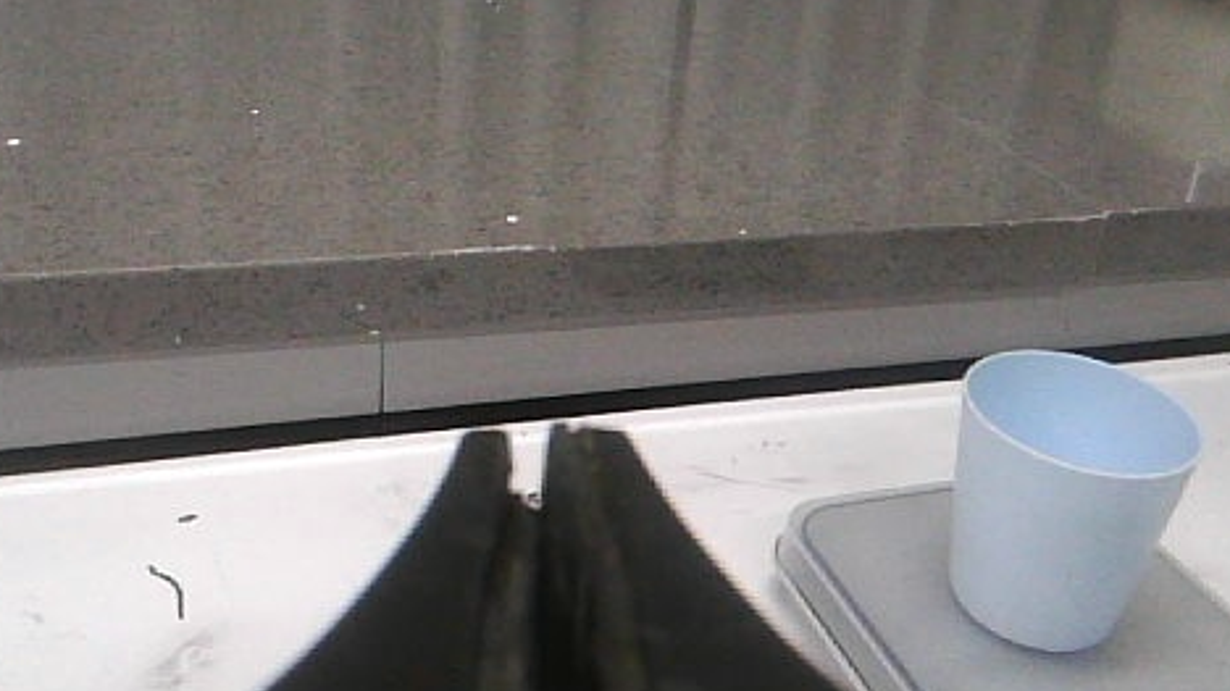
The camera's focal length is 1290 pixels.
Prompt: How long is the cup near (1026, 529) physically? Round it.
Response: My estimate is 10 cm.

